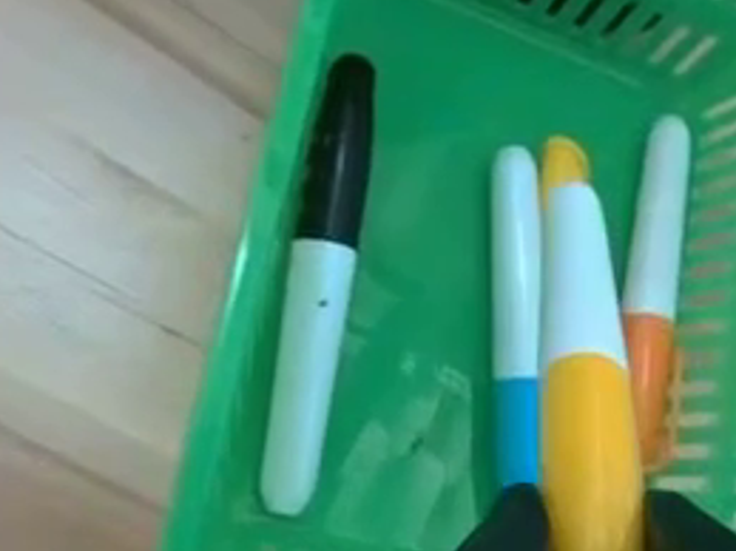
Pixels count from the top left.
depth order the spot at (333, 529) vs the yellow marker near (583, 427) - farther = spot at (333, 529)
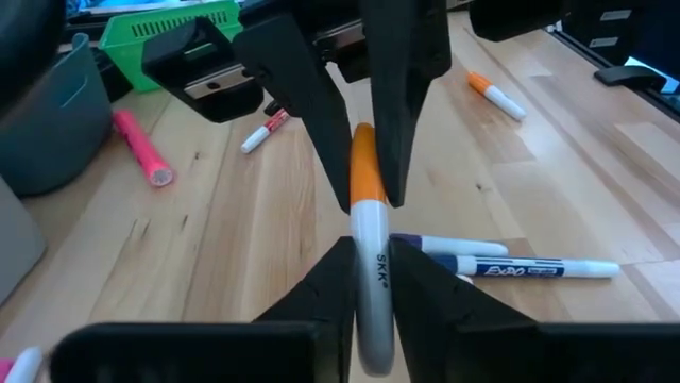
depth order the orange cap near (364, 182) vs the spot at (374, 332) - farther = orange cap near (364, 182)
